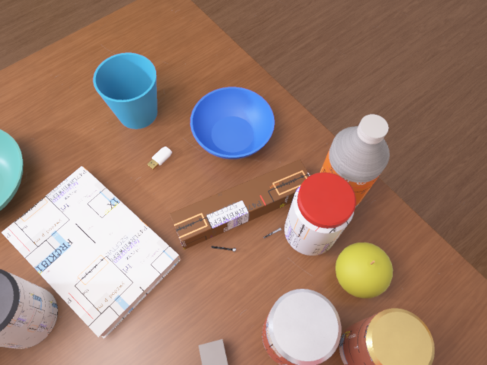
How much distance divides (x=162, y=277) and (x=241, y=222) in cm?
12.7

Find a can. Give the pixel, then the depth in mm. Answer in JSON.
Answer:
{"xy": [301, 328], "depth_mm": 410}

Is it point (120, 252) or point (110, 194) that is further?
point (110, 194)

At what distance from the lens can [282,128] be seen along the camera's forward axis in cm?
64.2

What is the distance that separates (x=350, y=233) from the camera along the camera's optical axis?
1.870 ft

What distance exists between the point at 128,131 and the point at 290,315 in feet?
1.25

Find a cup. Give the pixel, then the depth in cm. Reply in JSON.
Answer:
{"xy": [128, 84], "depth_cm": 63.2}

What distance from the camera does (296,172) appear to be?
1.858ft

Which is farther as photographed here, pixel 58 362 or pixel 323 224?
pixel 58 362

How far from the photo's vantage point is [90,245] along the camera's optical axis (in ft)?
1.74

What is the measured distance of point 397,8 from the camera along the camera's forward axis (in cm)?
184.3

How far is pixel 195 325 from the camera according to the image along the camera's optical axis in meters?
0.51

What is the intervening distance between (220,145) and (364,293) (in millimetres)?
292

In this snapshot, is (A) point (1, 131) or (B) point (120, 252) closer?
(B) point (120, 252)

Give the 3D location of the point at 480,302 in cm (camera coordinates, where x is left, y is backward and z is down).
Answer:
(-30.9, -53.3, 15.6)

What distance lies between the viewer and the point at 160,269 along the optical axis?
0.52 m

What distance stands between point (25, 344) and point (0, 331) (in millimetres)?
78

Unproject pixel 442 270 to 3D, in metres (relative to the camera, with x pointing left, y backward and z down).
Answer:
(-0.267, -0.550, 0.118)

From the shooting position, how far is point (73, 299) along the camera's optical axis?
19.68 inches
